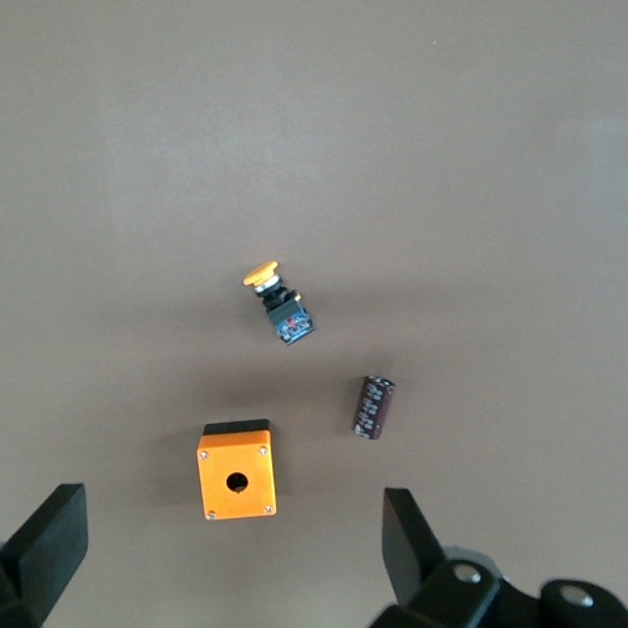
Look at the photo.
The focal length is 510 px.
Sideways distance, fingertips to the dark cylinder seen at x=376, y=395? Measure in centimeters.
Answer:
right: 12.0 centimeters
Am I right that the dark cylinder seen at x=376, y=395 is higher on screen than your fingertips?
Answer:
yes
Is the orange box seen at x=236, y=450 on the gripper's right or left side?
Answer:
left
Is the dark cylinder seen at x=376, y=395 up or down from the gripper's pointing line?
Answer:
down
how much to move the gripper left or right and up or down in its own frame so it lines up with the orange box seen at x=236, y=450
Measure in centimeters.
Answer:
left: 2.2 centimeters and down: 10.9 centimeters
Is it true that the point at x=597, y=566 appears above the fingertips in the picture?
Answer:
no
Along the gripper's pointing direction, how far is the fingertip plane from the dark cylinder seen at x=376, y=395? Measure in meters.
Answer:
0.351 meters
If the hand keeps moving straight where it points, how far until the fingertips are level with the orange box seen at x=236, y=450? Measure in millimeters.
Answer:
318 millimeters
